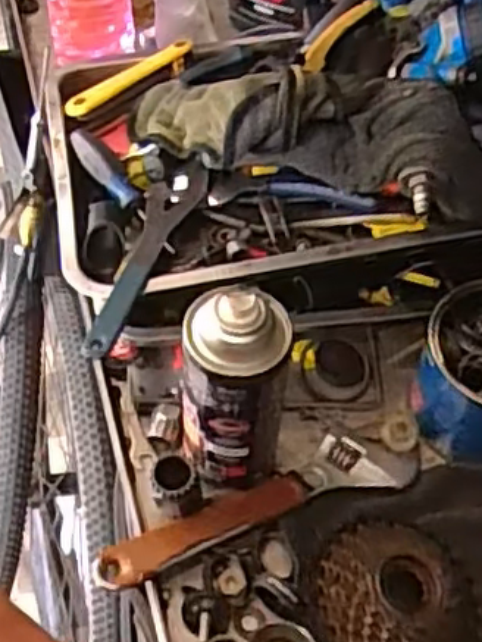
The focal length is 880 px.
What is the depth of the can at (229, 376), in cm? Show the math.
Edges: (238, 286), (233, 489)
Real size ≈ 13.0 cm
Size in the image = √((238 - 233)² + (489 - 286)²) = 203 px
Distance from the camera = focal length × real size / size in the image = 880 × 13.0 / 203 = 56.4 cm
